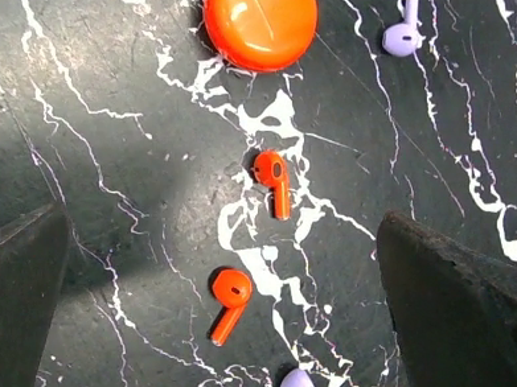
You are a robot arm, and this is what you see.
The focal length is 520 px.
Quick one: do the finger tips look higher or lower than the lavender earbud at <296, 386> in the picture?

Higher.

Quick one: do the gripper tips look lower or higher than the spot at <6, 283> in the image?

Higher.

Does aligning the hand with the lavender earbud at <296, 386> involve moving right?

Yes.

